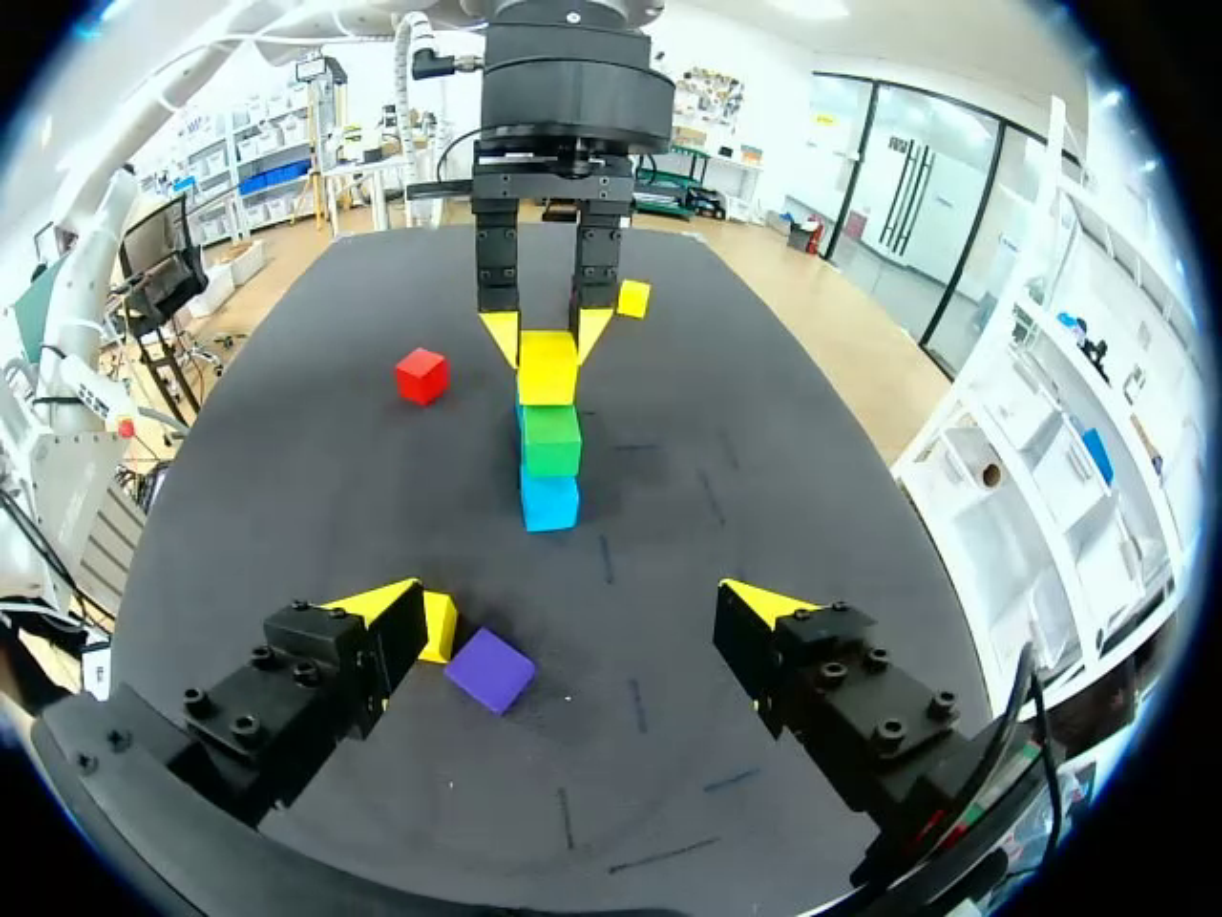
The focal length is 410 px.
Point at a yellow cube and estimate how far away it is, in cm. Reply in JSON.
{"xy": [548, 352], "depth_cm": 21.8}
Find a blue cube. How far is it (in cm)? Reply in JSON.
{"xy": [548, 497], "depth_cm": 22.2}
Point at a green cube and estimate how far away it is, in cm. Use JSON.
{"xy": [548, 428], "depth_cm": 21.7}
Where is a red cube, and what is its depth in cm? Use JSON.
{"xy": [422, 373], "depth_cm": 28.3}
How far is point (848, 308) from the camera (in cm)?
258.6
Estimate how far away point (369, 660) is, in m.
0.07
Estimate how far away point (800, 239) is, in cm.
343.7
